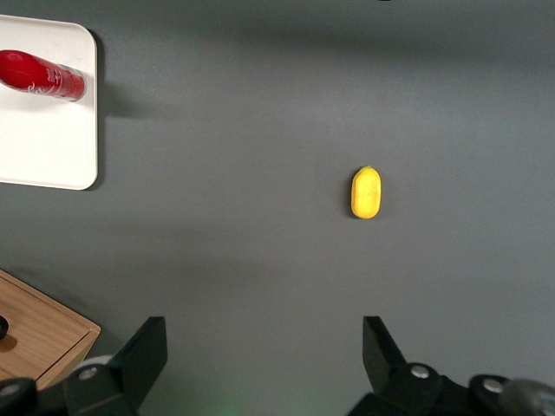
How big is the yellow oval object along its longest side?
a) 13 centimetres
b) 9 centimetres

b) 9 centimetres

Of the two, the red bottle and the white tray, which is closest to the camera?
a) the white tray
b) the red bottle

b) the red bottle

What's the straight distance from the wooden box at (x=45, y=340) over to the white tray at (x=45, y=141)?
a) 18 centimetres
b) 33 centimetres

b) 33 centimetres

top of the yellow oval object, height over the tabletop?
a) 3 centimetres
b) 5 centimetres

b) 5 centimetres

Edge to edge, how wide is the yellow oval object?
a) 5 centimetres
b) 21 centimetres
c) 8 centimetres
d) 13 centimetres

a) 5 centimetres

